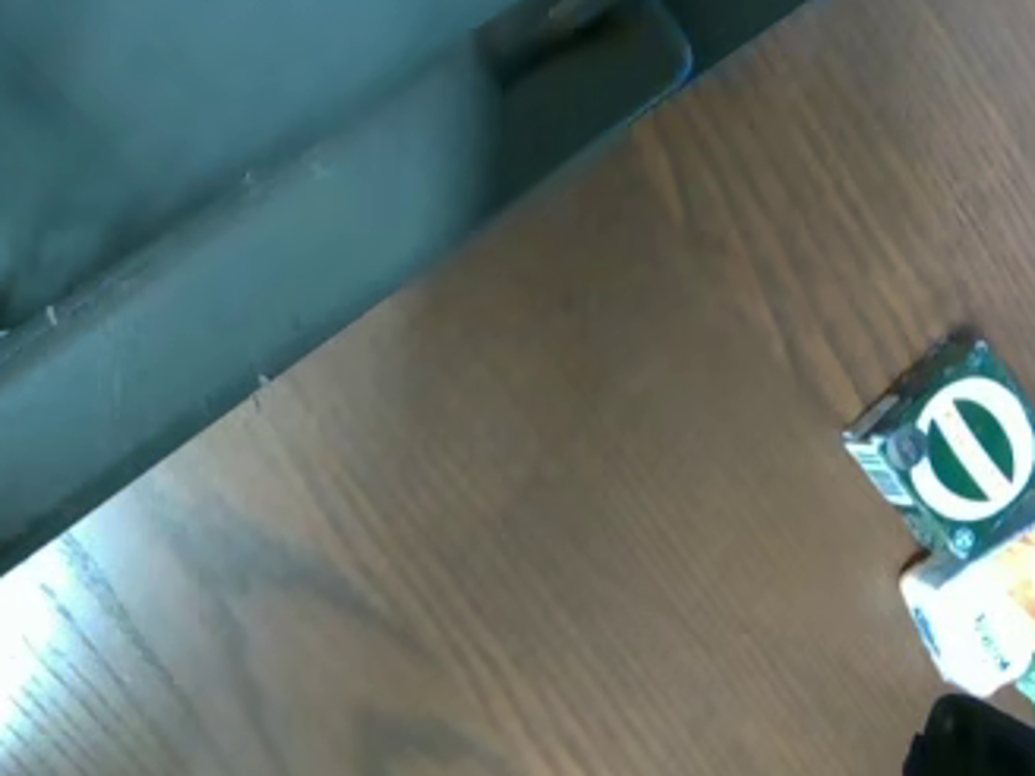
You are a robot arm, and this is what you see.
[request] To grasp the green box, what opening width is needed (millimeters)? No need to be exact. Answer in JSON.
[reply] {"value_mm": 65}
